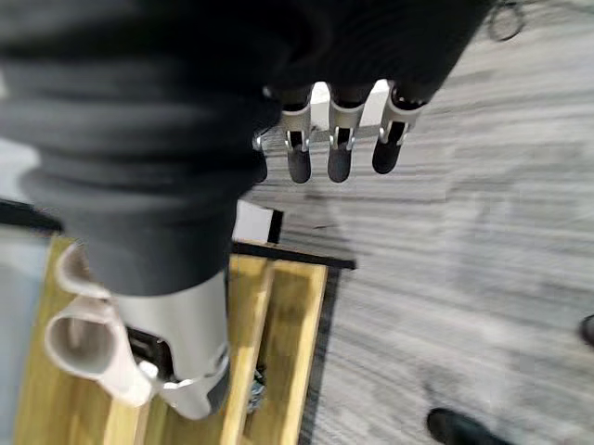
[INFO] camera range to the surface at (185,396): 77mm
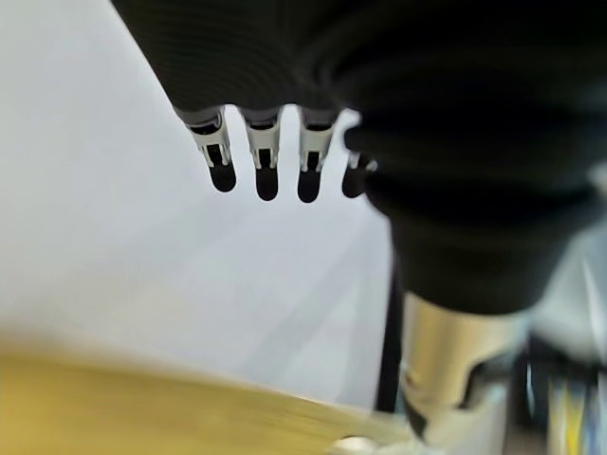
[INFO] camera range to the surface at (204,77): 67mm
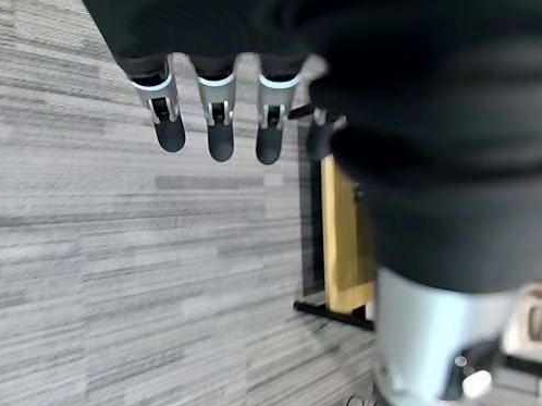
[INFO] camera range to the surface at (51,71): 560mm
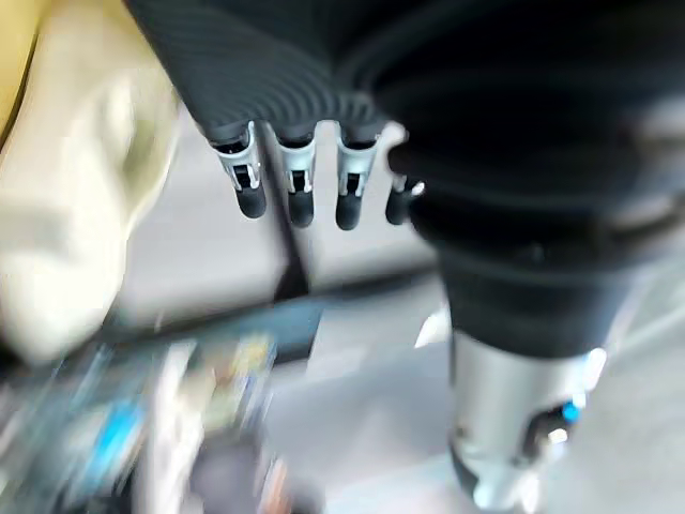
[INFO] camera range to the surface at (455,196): 66mm
